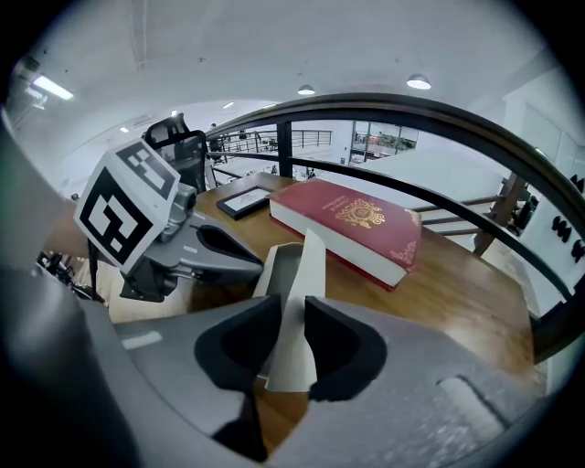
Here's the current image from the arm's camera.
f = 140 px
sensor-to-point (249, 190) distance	40.8 centimetres
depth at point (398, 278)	14.7 centimetres
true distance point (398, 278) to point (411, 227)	9.4 centimetres
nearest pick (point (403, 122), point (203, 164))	Point (403, 122)
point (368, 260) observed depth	16.9 centimetres
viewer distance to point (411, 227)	18.2 centimetres
